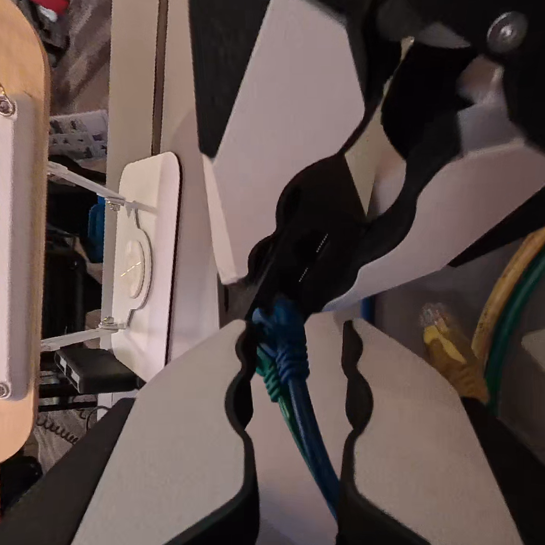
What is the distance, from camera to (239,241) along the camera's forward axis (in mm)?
126

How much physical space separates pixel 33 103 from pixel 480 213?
319mm

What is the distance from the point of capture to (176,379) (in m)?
0.097

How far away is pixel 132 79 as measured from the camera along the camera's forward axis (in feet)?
1.738

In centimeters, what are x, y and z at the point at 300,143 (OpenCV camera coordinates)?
(0.7, -2.6, 9.9)

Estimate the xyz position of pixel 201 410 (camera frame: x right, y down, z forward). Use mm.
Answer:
(-15, 31, 86)

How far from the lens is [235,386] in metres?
0.093

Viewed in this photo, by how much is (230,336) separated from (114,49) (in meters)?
0.576

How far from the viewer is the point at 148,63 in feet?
1.612

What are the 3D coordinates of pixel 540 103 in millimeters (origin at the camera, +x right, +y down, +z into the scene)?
(52, -30, 82)

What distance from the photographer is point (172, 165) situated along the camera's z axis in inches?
16.27

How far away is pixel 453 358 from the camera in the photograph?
140mm

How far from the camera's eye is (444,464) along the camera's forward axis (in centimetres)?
6.8

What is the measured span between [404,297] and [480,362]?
52 millimetres

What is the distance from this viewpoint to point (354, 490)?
0.064 metres

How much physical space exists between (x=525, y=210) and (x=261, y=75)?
0.069 metres
